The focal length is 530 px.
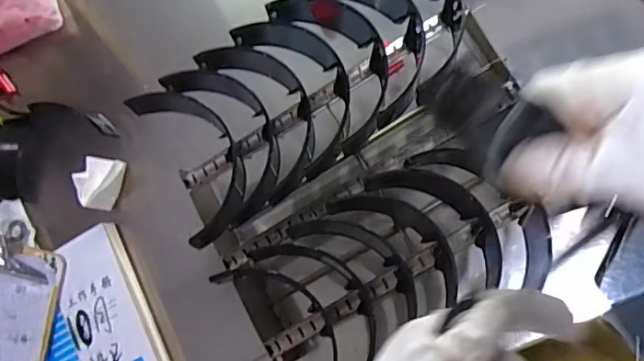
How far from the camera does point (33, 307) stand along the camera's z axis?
592mm

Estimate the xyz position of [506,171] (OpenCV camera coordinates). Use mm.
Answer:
(76, -4, 212)

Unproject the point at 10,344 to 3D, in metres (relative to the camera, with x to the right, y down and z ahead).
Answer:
(-0.324, 0.175, 0.595)

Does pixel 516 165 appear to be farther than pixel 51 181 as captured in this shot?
No

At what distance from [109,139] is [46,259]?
14.2 centimetres

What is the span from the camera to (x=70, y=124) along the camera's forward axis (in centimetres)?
62.0

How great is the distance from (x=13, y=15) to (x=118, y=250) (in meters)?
0.297

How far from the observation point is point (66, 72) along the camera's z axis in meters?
0.638

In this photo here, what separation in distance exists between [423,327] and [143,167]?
1.484ft

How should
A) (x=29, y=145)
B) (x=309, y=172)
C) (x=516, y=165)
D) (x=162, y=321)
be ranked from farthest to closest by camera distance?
(x=29, y=145) → (x=162, y=321) → (x=309, y=172) → (x=516, y=165)

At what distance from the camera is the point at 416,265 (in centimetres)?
44.4

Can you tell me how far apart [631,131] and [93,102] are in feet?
1.863

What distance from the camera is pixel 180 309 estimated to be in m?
0.578

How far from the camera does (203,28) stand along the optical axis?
759 mm

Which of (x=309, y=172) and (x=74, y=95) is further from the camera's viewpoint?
(x=74, y=95)

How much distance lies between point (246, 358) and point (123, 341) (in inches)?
4.84

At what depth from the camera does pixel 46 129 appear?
634 millimetres

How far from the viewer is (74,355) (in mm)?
584

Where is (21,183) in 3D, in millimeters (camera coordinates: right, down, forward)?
(-334, 5, 643)

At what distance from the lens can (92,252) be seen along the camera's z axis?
57.6 cm

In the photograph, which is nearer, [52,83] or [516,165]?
[516,165]

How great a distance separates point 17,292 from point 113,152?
0.580ft

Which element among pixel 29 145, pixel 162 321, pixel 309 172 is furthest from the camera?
pixel 29 145
